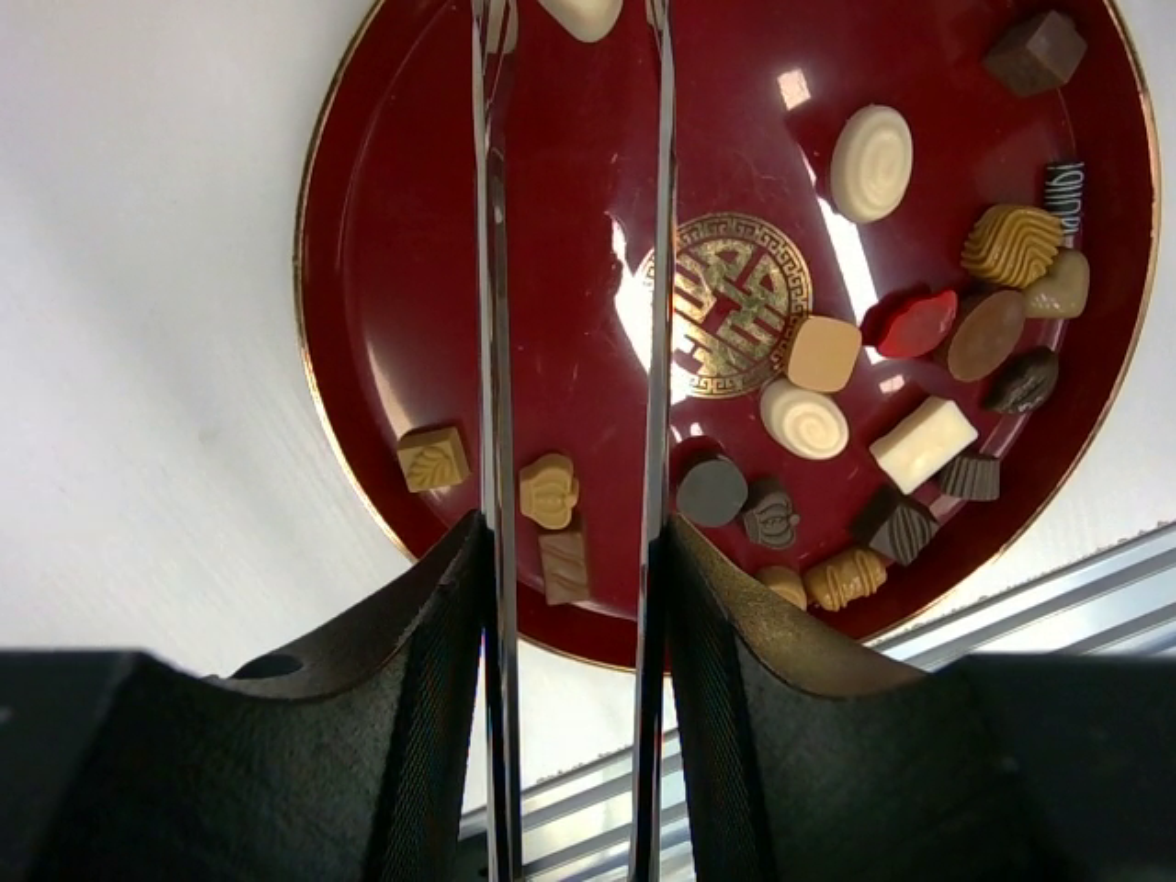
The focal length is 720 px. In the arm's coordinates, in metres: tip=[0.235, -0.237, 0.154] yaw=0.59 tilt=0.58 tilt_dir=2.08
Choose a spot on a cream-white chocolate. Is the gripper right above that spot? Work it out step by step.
Cream-white chocolate: pixel (938, 432)
Spot straight below the gripper: (557, 388)
Error right in the picture ≈ 0.148 m
Error up in the picture ≈ -0.015 m
Picture right, in the arm's axes = (cos(yaw), sin(yaw)) = (cos(0.59), sin(0.59)) = (0.831, 0.556)
Picture up, in the arm's axes = (-sin(yaw), cos(yaw)) = (-0.556, 0.831)
Move = error right * picture right + error up * picture up = 0.148 * (0.831, 0.556) + (-0.015) * (-0.556, 0.831) = (0.131, 0.070) m
Target = tip + move = (0.235, -0.237) + (0.131, 0.070) = (0.366, -0.167) m
Length of the move = sqrt(0.131^2 + 0.070^2) = 0.149 m
Lined up (within 0.02 m)? 0.149 >= 0.02, so no
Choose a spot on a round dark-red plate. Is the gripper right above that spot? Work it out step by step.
Round dark-red plate: pixel (774, 72)
Spot straight below the gripper: (557, 388)
Error right in the picture ≈ 0.075 m
Error up in the picture ≈ 0.112 m
Picture right, in the arm's axes = (cos(yaw), sin(yaw)) = (cos(0.59), sin(0.59)) = (0.831, 0.556)
Picture up, in the arm's axes = (-sin(yaw), cos(yaw)) = (-0.556, 0.831)
Move = error right * picture right + error up * picture up = 0.075 * (0.831, 0.556) + 0.112 * (-0.556, 0.831) = (0.000, 0.135) m
Target = tip + move = (0.235, -0.237) + (0.000, 0.135) = (0.235, -0.102) m
Length of the move = sqrt(0.000^2 + 0.135^2) = 0.135 m
Lined up (within 0.02 m)? 0.135 >= 0.02, so no
